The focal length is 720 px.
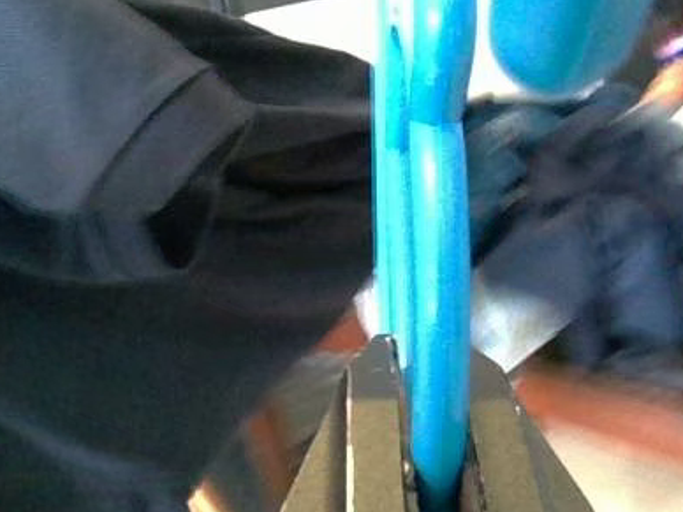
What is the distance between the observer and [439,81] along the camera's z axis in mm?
75

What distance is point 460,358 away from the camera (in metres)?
0.073

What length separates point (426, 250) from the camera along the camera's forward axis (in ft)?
0.240

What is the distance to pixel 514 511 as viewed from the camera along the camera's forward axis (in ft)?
0.223

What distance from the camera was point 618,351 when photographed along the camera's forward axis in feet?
1.872

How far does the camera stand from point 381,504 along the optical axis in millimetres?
69

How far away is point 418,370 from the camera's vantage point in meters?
0.073

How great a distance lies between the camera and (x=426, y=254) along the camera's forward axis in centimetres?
7.3

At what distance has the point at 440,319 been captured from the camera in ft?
0.238

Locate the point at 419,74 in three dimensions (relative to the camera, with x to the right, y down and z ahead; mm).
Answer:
(8, -20, 76)
